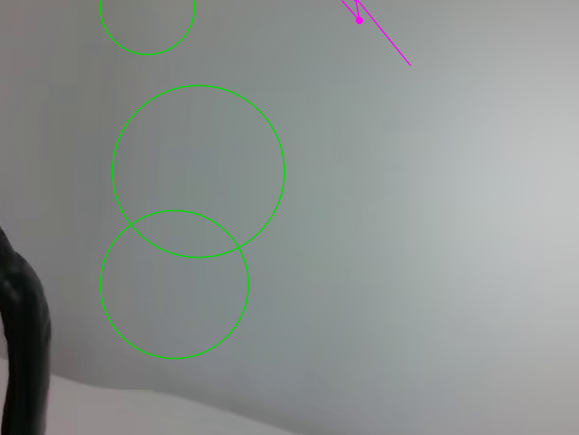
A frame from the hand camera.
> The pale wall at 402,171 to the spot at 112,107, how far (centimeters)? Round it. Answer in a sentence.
The distance separating the pale wall at 402,171 and the spot at 112,107 is roughly 18 centimetres.
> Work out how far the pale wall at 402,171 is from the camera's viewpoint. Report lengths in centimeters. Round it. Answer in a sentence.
Relative to the camera, the pale wall at 402,171 sits at a depth of 41 centimetres.
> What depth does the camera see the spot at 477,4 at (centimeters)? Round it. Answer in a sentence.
Seen from the camera, the spot at 477,4 lies at a depth of 39 centimetres.
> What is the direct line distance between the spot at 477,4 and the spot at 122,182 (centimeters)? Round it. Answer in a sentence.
The 3D distance between the spot at 477,4 and the spot at 122,182 comes to 23 centimetres.
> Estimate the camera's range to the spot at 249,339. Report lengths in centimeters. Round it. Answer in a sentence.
From the lens, the spot at 249,339 is about 44 centimetres away.
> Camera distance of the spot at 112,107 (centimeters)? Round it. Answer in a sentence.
The spot at 112,107 lies at roughly 45 centimetres from the camera.
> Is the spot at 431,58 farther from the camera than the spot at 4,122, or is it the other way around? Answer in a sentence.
As for the spot at 431,58 and the spot at 4,122, the farther away is the spot at 4,122.
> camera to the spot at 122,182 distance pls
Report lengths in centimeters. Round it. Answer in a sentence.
From the look of it, the spot at 122,182 is 45 centimetres from the camera.
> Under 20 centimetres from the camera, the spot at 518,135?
no
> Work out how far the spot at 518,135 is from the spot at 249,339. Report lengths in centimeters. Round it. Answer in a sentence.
In the real scene, the spot at 518,135 and the spot at 249,339 are separated by 20 centimetres, point to point.
